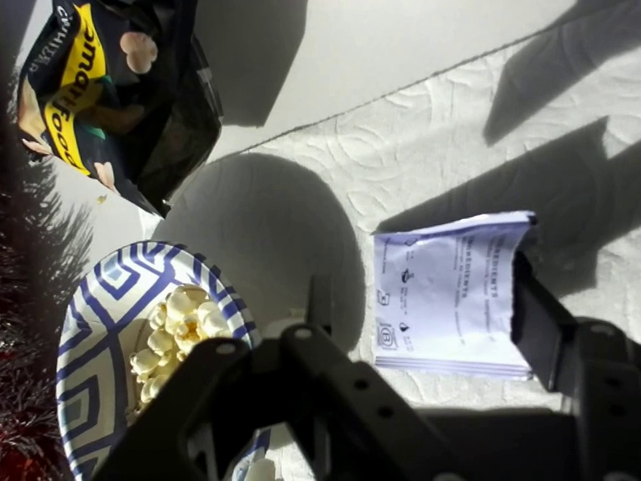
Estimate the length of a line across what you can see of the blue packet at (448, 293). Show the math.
True size ≈ 5.2 cm
Opposite edges: (374, 292), (512, 295)
Size in the image = √((512 - 374)² + (295 - 292)²) = 138 px
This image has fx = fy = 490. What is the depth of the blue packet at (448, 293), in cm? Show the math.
Depth = focal length · true size / size in the image = 490 · 5.2 / 138 = 18.5 cm
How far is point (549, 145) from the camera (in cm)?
19.8
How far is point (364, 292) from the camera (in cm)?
23.7
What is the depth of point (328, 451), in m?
0.103
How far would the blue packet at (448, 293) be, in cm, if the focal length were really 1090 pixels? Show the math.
Depth = focal length · true size / size in the image = 1090 · 5.2 / 138 = 41.1 cm
